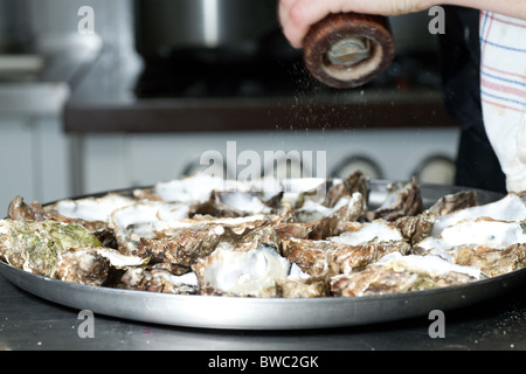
Operator: How far into the scene is the oyster @ (x=402, y=276), counting from the camera?
[A] 72 centimeters
[B] 144 centimeters
Robot: A
Operator: pixel (x=186, y=248) vs pixel (x=514, y=67), which is further away
[A] pixel (x=514, y=67)
[B] pixel (x=186, y=248)
Robot: A
Operator: The wooden pepper mill — depth?
[A] 41 centimeters
[B] 90 centimeters
[C] 9 centimeters
[D] 19 centimeters
Robot: B
